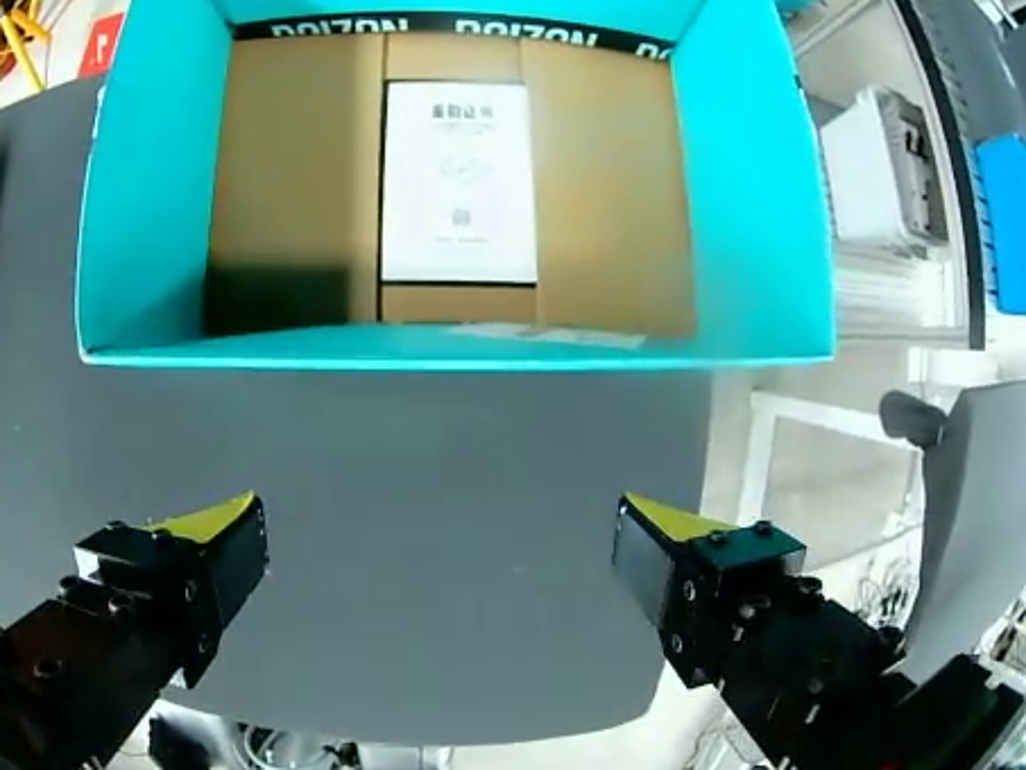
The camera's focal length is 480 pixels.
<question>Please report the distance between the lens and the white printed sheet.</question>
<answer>Approx. 348 mm</answer>
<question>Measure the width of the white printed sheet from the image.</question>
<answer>Approx. 114 mm</answer>
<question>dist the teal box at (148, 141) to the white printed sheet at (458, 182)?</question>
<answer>Approx. 224 mm</answer>
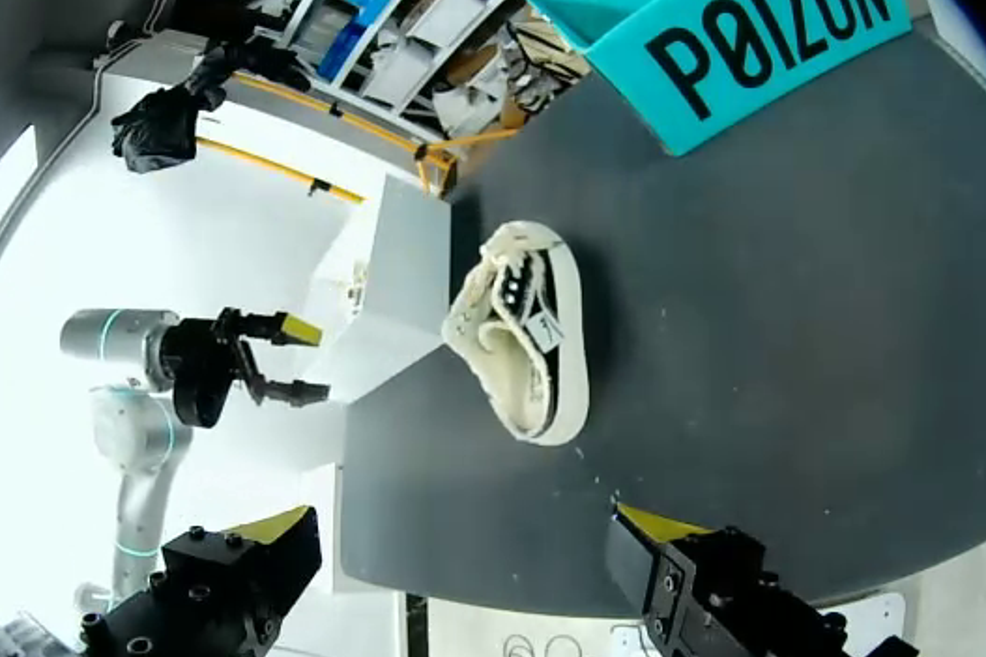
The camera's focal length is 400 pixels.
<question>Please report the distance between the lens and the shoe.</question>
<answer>Approx. 337 mm</answer>
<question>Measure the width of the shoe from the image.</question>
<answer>Approx. 135 mm</answer>
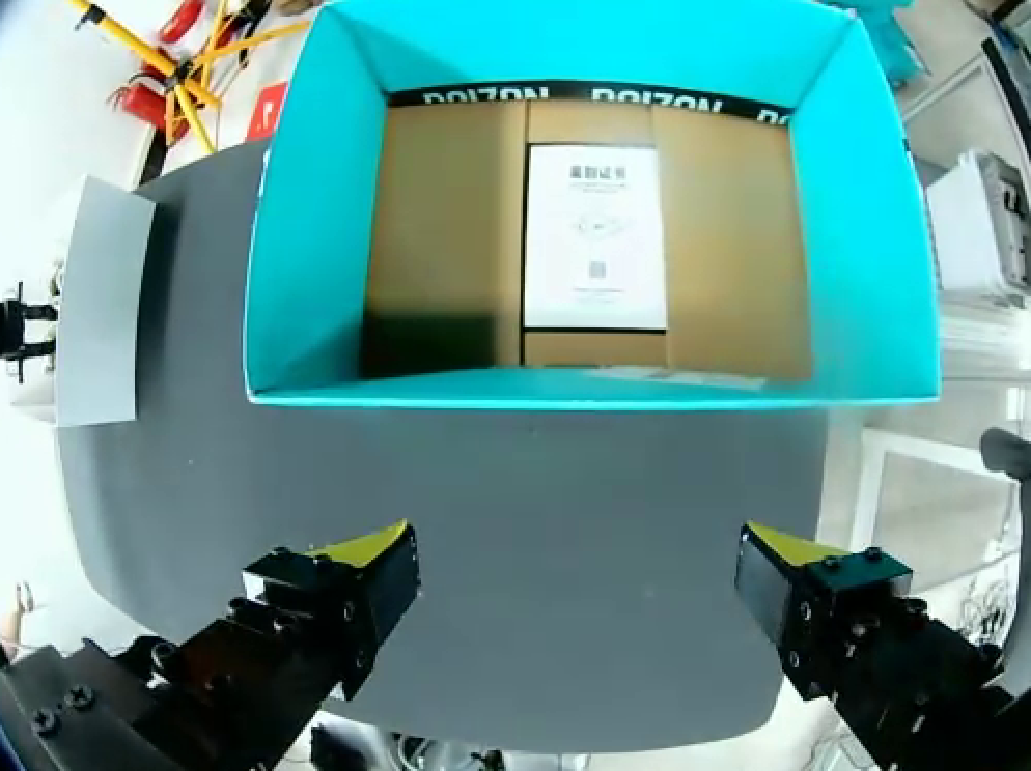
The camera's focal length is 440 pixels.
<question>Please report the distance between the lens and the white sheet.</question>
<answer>Approx. 348 mm</answer>
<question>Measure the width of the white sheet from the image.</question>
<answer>Approx. 113 mm</answer>
